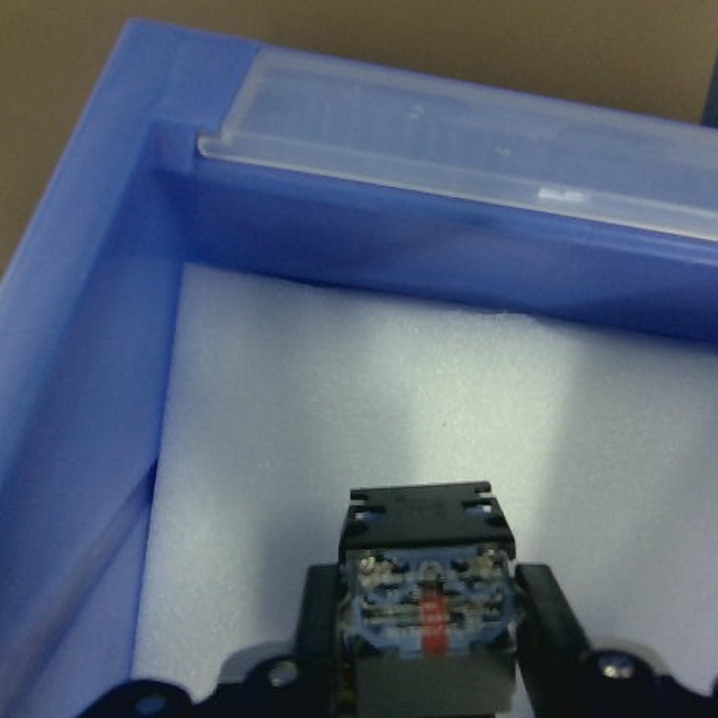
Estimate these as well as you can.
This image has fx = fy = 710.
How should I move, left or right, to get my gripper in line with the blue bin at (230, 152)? left
